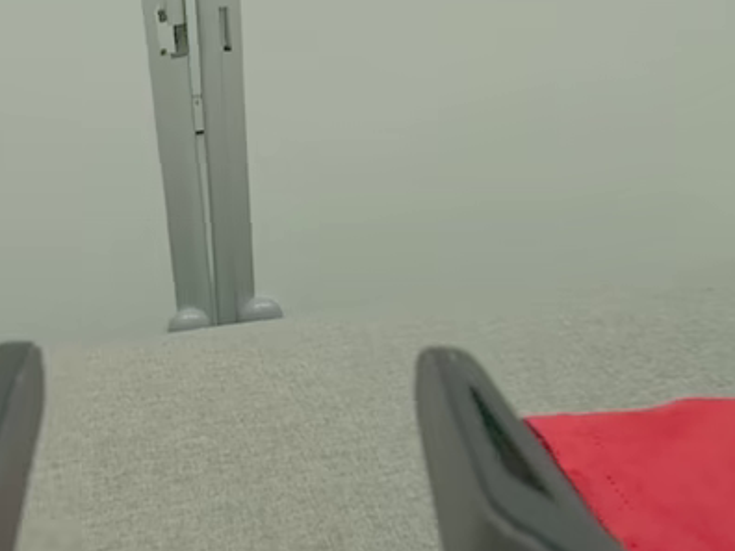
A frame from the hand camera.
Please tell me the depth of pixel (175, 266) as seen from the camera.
approx. 808 millimeters

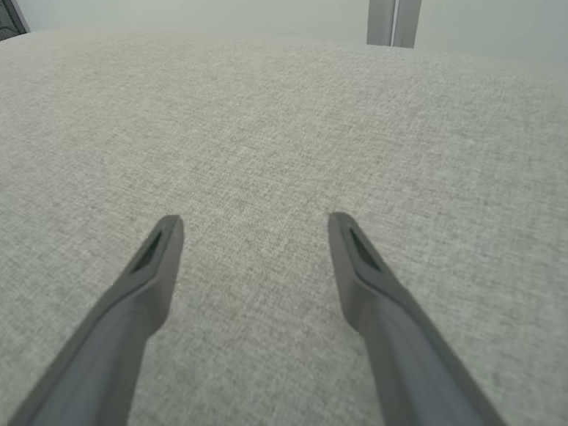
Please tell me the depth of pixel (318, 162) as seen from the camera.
approx. 157 millimeters

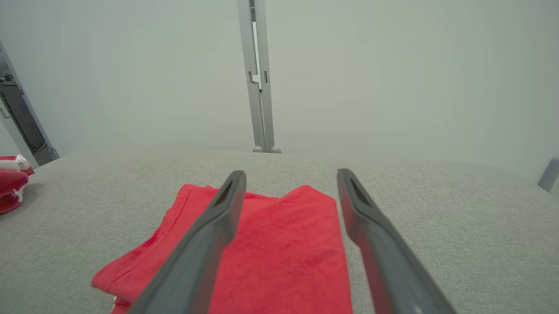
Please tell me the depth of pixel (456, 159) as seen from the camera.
approx. 735 millimeters

